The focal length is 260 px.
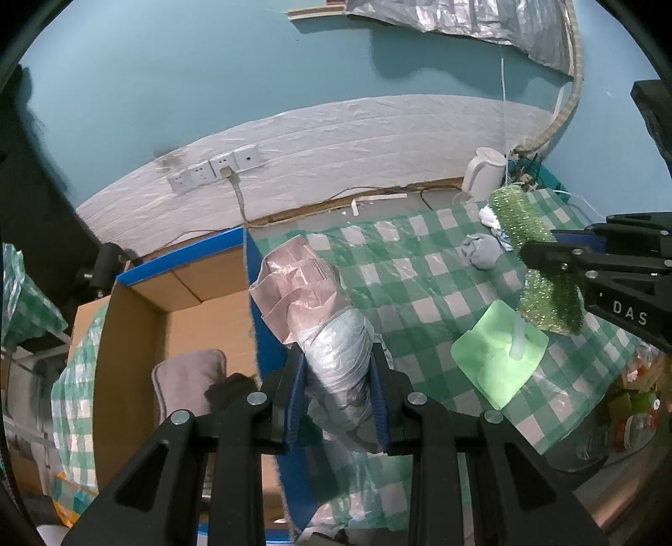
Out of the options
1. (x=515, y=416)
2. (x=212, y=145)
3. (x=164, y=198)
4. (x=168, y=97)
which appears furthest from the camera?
(x=164, y=198)

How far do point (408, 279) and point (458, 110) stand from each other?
31.10 inches

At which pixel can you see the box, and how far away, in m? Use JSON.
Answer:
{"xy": [139, 332], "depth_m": 0.298}

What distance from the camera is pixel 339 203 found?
38.07 inches

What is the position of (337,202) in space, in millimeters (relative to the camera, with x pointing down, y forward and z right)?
(-312, 964, 12)

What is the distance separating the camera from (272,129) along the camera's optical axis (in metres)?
0.680

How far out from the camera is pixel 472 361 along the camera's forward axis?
0.902 feet

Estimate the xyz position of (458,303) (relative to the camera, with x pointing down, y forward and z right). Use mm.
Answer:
(28, 325, 170)

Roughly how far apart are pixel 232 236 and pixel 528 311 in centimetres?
29.3

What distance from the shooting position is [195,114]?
1.847 feet

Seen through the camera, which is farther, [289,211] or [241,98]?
[289,211]

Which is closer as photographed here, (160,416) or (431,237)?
(160,416)

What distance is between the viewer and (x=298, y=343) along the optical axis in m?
0.112

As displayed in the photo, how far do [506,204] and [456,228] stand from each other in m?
0.264

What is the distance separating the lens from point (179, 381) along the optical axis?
0.261m

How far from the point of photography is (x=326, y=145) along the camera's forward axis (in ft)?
2.512

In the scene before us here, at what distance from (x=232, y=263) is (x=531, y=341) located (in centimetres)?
41.5

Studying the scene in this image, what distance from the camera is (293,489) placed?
0.148m
